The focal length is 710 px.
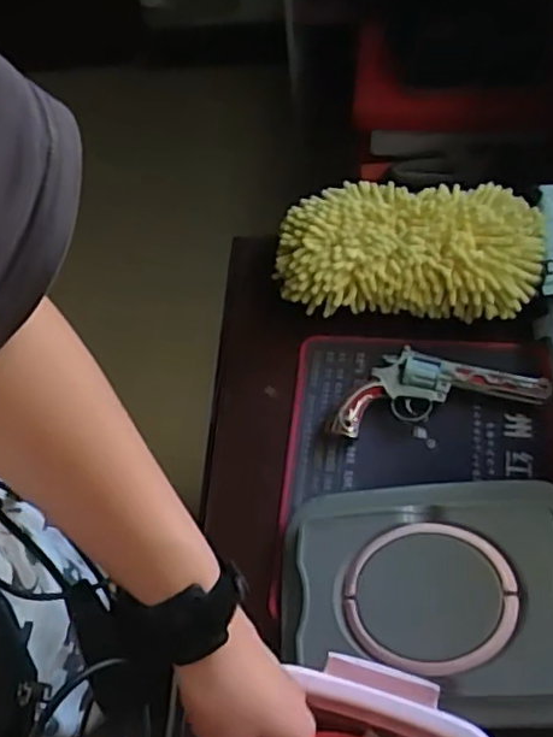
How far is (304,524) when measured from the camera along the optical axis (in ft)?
2.011

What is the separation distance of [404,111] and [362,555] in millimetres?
867

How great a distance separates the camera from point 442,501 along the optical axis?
58.2cm

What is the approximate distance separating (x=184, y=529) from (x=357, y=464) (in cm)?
33.2

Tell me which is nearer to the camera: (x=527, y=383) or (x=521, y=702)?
(x=521, y=702)

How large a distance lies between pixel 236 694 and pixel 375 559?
24.2cm

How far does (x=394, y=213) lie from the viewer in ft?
2.381

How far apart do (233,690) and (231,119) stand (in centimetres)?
140.7

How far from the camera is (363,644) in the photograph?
55.5 centimetres

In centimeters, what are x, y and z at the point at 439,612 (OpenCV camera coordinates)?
(12.7, 19.0, 54.8)

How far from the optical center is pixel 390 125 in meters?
1.235

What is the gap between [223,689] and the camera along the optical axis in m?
0.361

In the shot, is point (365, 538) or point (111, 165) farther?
point (111, 165)

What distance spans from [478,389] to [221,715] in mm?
419

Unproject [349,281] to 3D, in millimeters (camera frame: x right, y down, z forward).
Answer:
(72, -86, 704)

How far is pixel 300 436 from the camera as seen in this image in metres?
0.687

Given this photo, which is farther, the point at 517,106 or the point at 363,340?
the point at 517,106

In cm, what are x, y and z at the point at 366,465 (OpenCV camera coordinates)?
(8.6, 9.3, 67.6)

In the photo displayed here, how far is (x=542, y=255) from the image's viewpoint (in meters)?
0.697

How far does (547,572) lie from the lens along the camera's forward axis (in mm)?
529

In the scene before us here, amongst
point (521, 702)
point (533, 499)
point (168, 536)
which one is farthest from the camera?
point (533, 499)

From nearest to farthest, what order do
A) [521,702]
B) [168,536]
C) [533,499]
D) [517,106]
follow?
1. [168,536]
2. [521,702]
3. [533,499]
4. [517,106]

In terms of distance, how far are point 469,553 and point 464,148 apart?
772 mm
